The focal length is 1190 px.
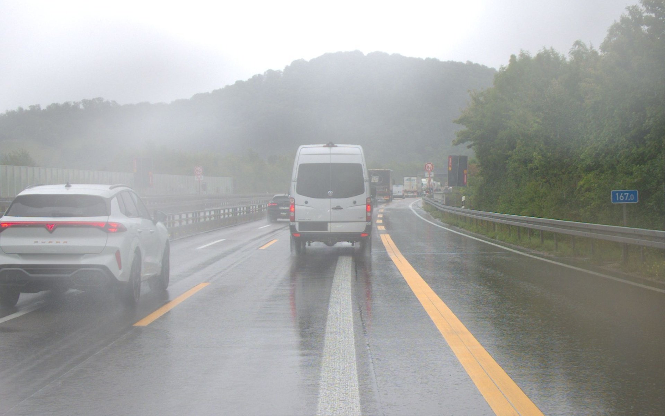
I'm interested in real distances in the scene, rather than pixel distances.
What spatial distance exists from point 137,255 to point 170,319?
3.08 ft

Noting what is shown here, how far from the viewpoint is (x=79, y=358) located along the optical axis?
13938 millimetres

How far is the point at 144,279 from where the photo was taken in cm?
1510

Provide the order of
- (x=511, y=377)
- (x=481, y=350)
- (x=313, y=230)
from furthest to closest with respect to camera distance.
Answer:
(x=313, y=230), (x=481, y=350), (x=511, y=377)

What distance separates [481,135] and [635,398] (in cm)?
5381

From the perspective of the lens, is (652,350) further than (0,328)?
Yes

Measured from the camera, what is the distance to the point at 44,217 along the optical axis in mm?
14050

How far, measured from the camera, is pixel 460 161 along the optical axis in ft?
251

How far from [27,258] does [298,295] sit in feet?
45.9

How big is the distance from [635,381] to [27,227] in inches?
546

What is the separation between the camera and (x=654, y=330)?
23.5 meters

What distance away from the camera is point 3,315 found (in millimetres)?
14125

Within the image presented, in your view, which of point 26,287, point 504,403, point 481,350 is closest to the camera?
point 504,403

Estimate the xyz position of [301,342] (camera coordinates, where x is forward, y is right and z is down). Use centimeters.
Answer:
(2731, -67, 317)

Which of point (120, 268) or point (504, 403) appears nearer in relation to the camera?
point (504, 403)

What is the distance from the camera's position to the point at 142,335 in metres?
14.1

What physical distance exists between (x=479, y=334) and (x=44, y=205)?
533 cm

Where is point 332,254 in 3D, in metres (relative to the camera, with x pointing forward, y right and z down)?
(27.39, 0.05, 1.16)

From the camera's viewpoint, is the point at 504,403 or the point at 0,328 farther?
the point at 0,328

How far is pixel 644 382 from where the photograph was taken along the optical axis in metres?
23.5

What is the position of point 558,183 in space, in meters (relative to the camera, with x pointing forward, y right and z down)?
(55.33, 10.62, -0.94)

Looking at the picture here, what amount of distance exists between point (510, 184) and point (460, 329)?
5981 cm

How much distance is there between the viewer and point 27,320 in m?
14.0
